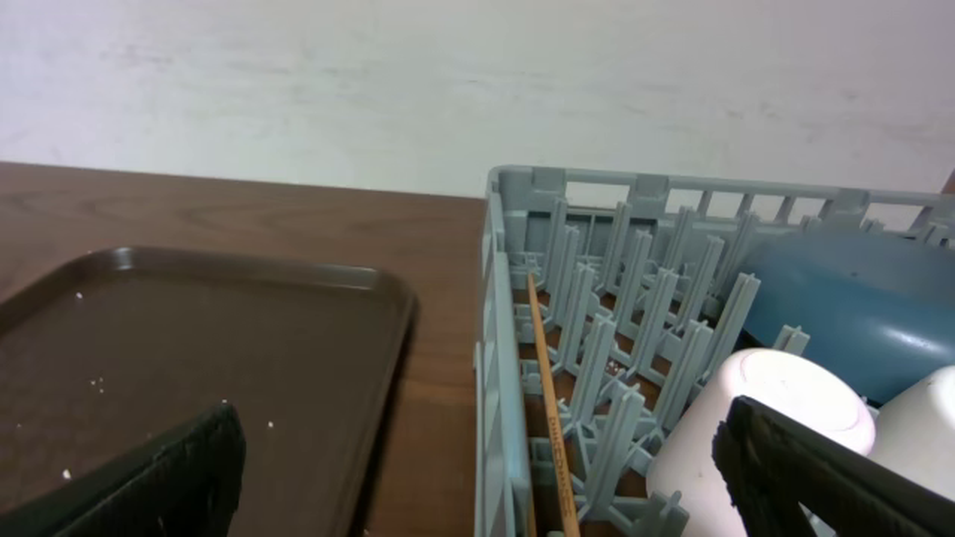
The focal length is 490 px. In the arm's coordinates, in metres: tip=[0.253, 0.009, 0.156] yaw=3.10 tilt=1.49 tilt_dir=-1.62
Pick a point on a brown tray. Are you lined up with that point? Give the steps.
Brown tray: pixel (154, 333)
Going straight down, the gripper lands: below the picture
Gap right in the picture ≈ -0.233 m
Gap up in the picture ≈ 0.222 m
Picture right, in the arm's axes = (cos(yaw), sin(yaw)) = (cos(3.10), sin(3.10)) = (-0.999, 0.042)
Picture up, in the arm's axes = (-sin(yaw), cos(yaw)) = (-0.042, -0.999)
Move = gap right · picture right + gap up · picture up = -0.233 · (-0.999, 0.042) + 0.222 · (-0.042, -0.999) = (0.223, -0.232) m
New position = tip + move = (0.253, 0.009) + (0.223, -0.232) = (0.476, -0.223) m
Length of the move = √(0.223² + (-0.232)²) = 0.322 m
Lined up (within 0.02 m)? 0.322 ≥ 0.02, so no
